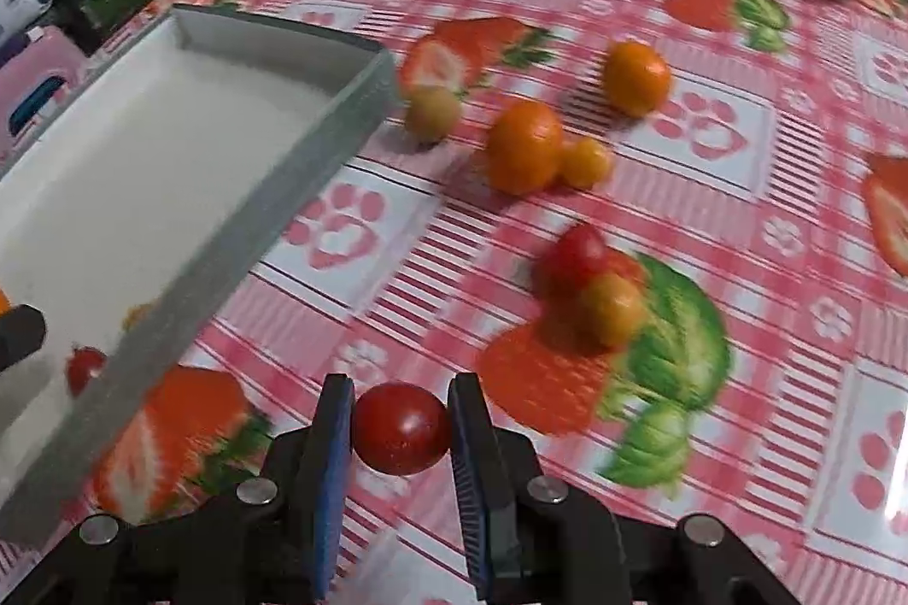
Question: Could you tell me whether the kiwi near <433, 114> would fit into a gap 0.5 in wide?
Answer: no

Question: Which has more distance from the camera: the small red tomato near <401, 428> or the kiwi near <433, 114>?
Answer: the kiwi

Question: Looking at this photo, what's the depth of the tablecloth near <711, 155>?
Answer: ~20.1 cm

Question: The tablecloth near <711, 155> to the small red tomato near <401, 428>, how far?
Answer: ~18.6 cm

